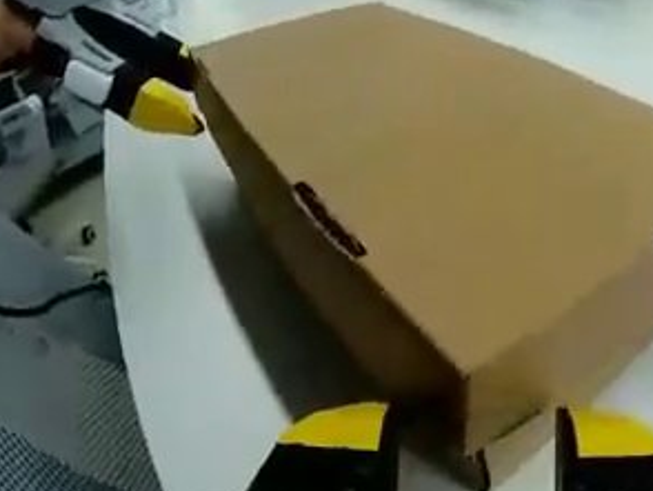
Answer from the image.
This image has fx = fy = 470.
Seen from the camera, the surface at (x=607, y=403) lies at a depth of 16.9 cm.
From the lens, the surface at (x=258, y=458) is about 20.1 cm away.
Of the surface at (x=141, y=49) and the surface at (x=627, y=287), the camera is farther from the surface at (x=141, y=49).
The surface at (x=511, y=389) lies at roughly 9.6 cm from the camera.
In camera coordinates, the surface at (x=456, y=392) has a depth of 9.3 cm.
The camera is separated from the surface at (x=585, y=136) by 13.7 cm.
